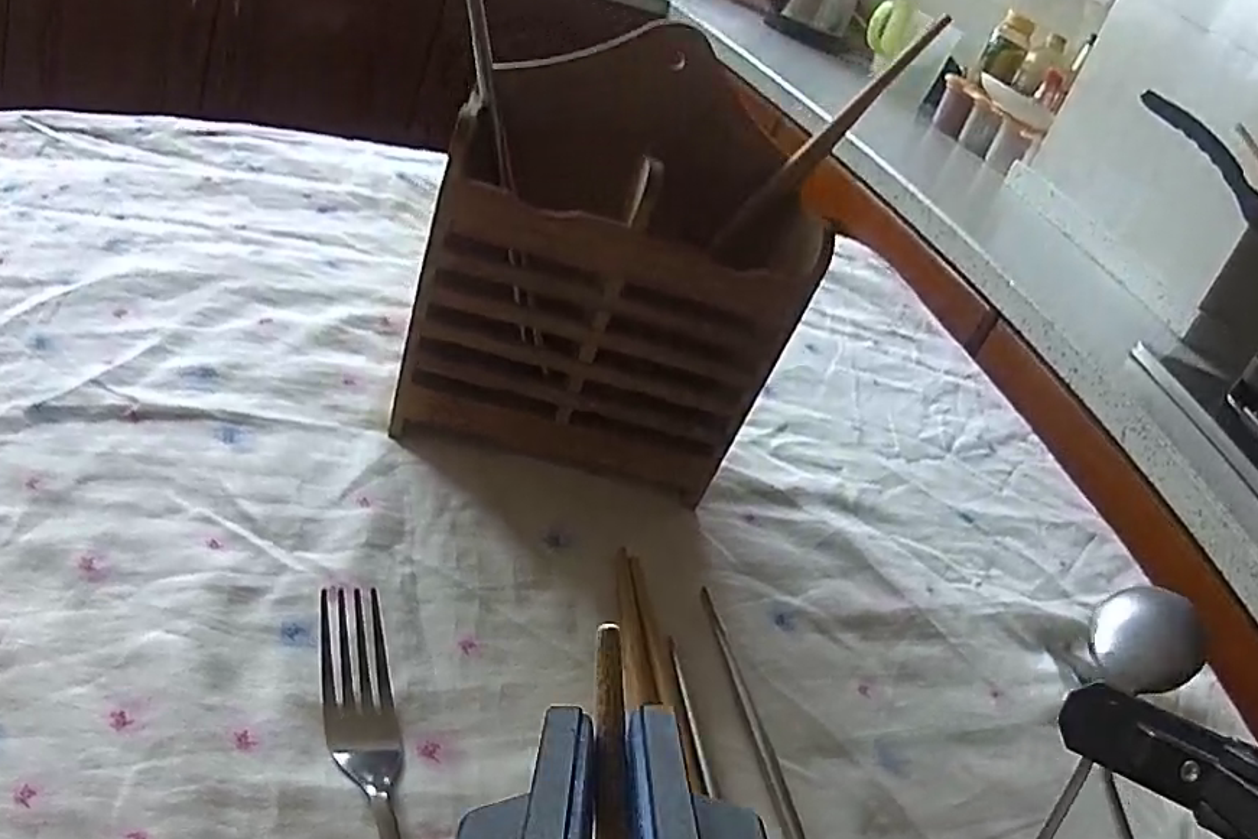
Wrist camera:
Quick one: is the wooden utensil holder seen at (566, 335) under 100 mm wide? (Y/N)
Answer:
N.
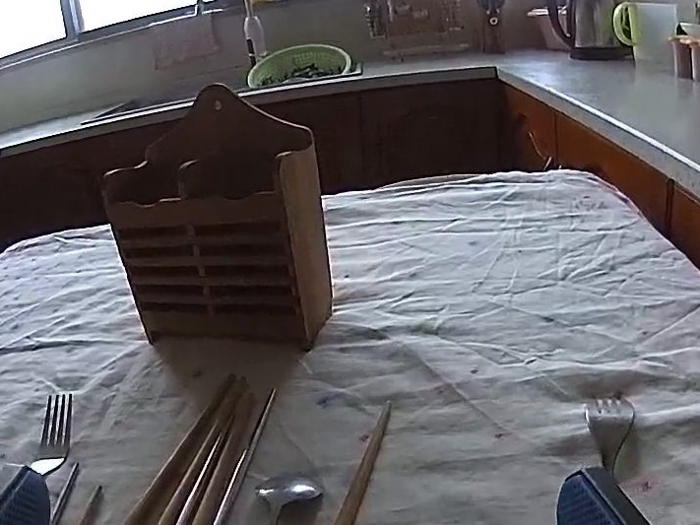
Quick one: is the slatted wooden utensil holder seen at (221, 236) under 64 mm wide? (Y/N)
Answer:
N.
